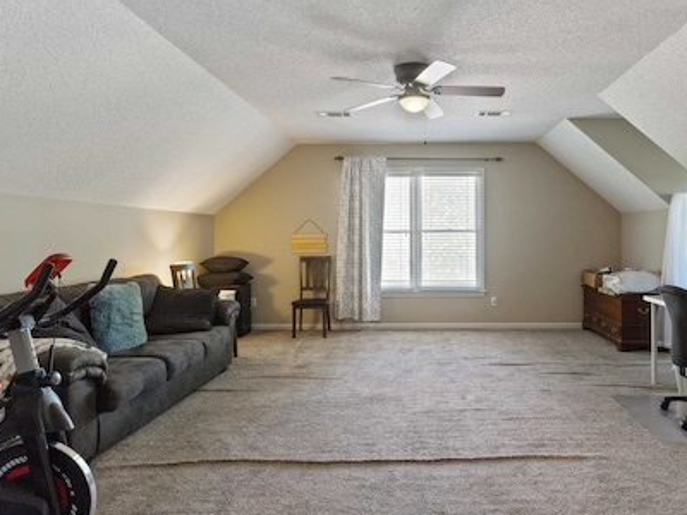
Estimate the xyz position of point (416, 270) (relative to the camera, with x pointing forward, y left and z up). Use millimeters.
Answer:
(7198, -1008, -172)

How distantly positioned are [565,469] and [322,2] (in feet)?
9.36

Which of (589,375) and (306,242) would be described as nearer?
(589,375)

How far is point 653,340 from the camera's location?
14.2 ft

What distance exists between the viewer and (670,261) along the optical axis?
197 inches

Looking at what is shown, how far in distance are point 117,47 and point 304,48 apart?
1103 millimetres

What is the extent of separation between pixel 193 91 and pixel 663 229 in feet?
16.3

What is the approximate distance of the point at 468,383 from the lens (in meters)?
4.51

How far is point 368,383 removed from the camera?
4665 millimetres

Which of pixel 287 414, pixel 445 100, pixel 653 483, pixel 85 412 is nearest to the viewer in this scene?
pixel 653 483

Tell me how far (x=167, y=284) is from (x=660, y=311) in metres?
5.34

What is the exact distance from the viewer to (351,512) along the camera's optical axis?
255 centimetres

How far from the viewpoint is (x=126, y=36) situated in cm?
323

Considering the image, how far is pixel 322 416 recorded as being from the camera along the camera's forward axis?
3890 mm

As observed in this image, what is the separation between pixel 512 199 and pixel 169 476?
537 centimetres

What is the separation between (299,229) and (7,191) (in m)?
3.79

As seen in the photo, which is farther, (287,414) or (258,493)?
(287,414)

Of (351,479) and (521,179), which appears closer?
(351,479)

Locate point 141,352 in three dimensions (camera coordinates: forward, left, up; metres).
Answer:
(4.08, 1.41, -0.67)

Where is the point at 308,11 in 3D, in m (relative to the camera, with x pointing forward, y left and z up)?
(3.00, 0.19, 1.38)

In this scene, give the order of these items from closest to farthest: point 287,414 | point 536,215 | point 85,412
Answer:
point 85,412 → point 287,414 → point 536,215

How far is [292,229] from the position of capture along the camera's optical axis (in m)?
7.34

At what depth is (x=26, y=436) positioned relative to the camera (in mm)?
2074
